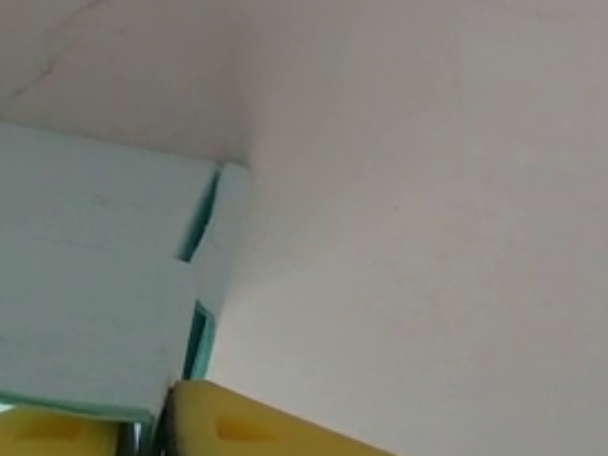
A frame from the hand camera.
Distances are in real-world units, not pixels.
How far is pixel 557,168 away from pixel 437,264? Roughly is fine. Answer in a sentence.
Measured in 3D, the distance from pixel 557,168 to pixel 437,264 is 4 cm.

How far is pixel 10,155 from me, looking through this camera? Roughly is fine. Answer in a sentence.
From the viewpoint of this photo, pixel 10,155 is 17 cm away.

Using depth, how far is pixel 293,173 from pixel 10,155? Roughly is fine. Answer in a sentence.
Measured in 3D, the distance from pixel 293,173 to pixel 10,155 is 7 cm.

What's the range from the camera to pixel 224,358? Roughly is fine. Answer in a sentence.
The picture puts pixel 224,358 at a depth of 22 cm.

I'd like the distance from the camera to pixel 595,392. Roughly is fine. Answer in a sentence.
The camera is separated from pixel 595,392 by 23 cm.

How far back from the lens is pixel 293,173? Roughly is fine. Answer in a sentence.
The camera's distance to pixel 293,173 comes out to 21 cm.

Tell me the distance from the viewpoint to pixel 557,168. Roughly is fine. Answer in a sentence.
Pixel 557,168 is at a depth of 22 cm.

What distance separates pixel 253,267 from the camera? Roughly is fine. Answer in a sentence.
The camera depth at pixel 253,267 is 22 cm.

